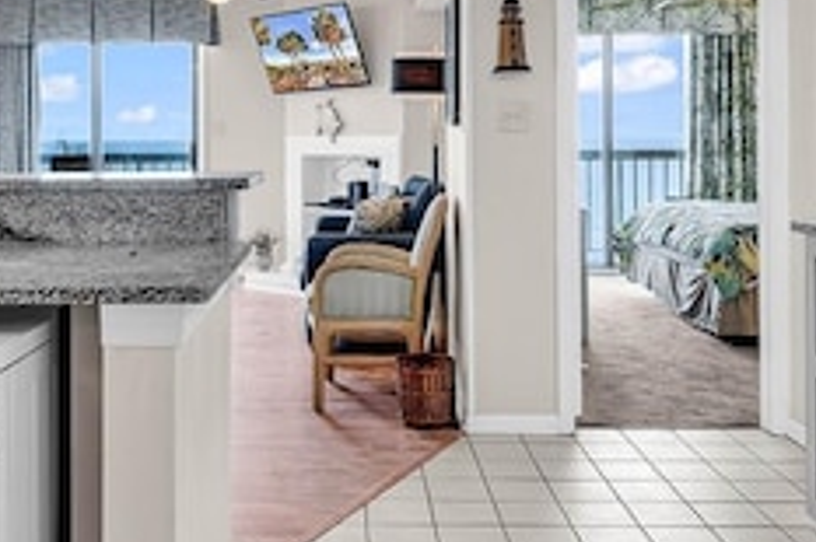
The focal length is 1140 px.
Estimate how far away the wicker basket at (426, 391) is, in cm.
459.0
